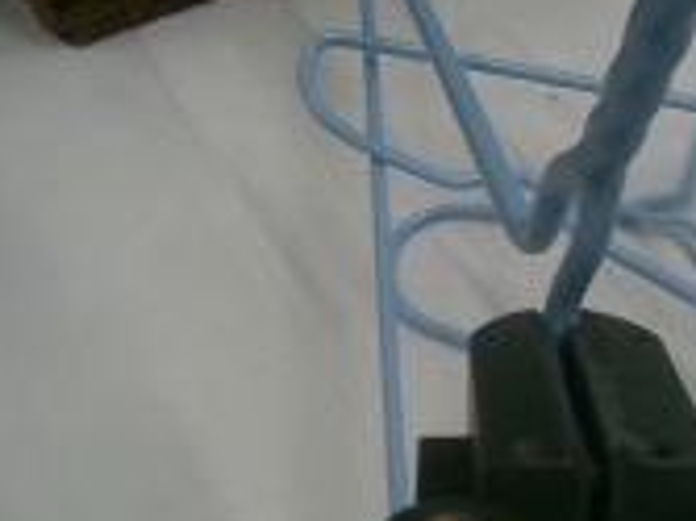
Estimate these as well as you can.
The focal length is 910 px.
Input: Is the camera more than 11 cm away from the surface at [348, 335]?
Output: Yes.
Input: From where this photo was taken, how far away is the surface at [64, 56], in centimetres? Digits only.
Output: 34.7
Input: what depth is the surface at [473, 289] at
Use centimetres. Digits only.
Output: 27.9
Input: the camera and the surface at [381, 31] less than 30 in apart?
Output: Yes.
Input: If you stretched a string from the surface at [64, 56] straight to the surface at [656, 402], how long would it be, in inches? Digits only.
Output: 12.0
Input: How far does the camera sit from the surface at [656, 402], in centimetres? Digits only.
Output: 8.3
